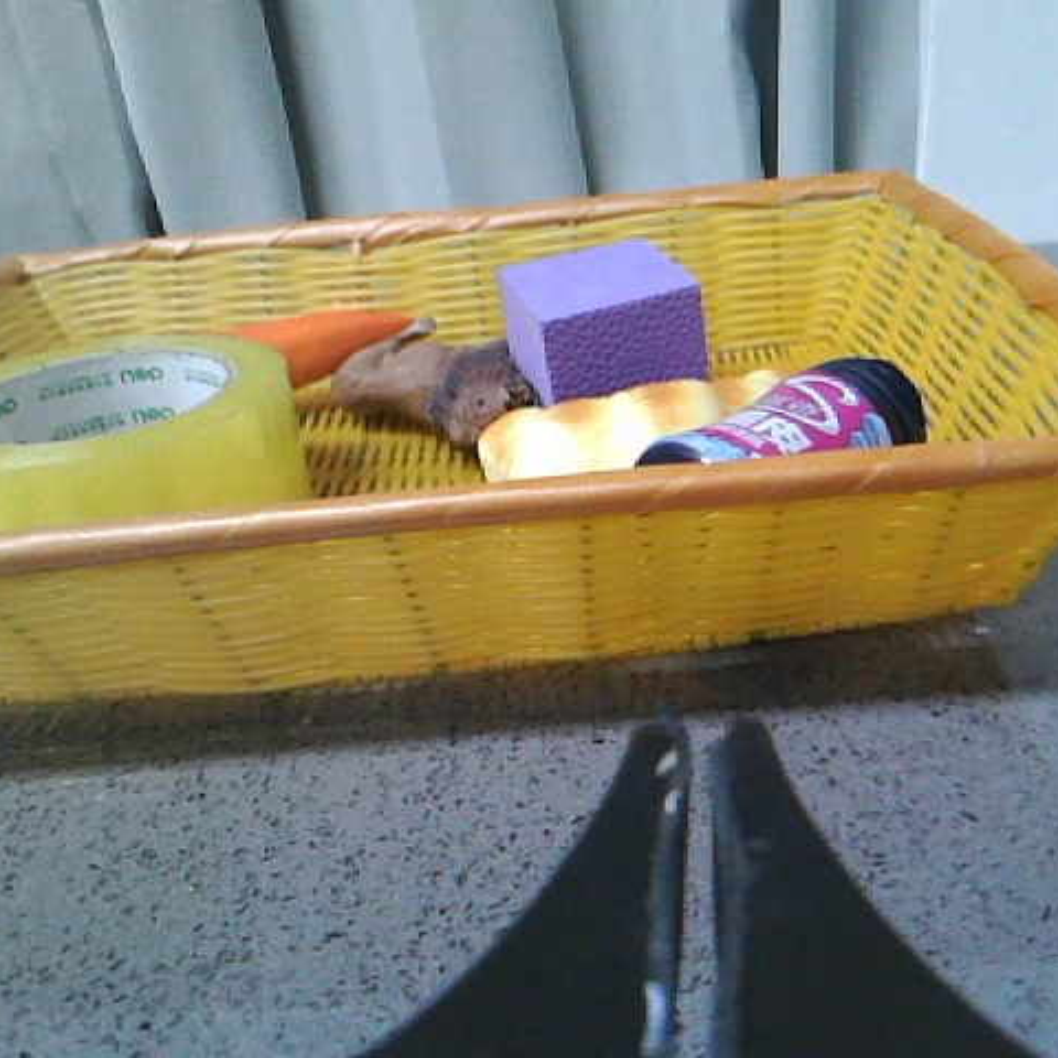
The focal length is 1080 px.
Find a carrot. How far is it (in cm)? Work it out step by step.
Pixel: (318, 342)
Opposite edges: (320, 312), (330, 373)
Size in pixels = sqrt((330 - 320)^2 + (373 - 312)^2) = 62 px
Actual size ≈ 2.5 cm
Depth = focal length * actual size / size in pixels = 1080 * 2.5 / 62 = 43.5 cm
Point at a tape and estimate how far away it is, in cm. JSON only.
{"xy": [150, 439], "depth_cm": 30.2}
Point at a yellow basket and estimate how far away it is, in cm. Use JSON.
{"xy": [415, 571], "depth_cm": 24.1}
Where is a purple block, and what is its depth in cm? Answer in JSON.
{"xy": [607, 318], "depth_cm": 36.3}
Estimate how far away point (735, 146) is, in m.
0.605
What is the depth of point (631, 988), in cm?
6.9
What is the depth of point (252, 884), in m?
0.233
